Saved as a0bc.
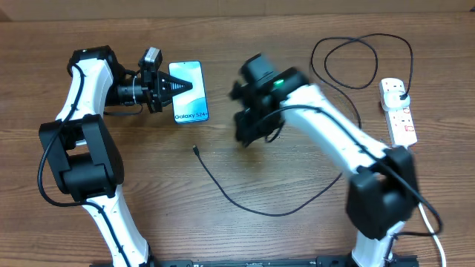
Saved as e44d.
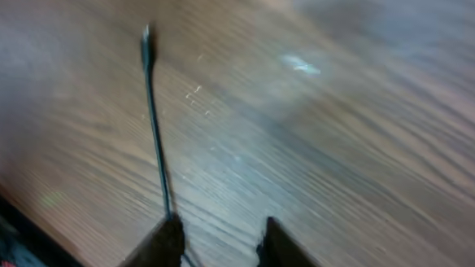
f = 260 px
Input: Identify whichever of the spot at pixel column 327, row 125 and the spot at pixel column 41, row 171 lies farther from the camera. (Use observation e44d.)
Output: the spot at pixel column 41, row 171
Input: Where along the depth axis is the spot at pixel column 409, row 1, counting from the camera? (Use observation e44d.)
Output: ~5.8 inches
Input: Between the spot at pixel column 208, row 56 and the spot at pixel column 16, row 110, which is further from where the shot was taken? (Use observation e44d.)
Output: the spot at pixel column 16, row 110
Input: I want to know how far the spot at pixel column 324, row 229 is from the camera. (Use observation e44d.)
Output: ~8.0 inches
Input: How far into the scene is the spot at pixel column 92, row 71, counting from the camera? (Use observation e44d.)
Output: ~9.2 inches
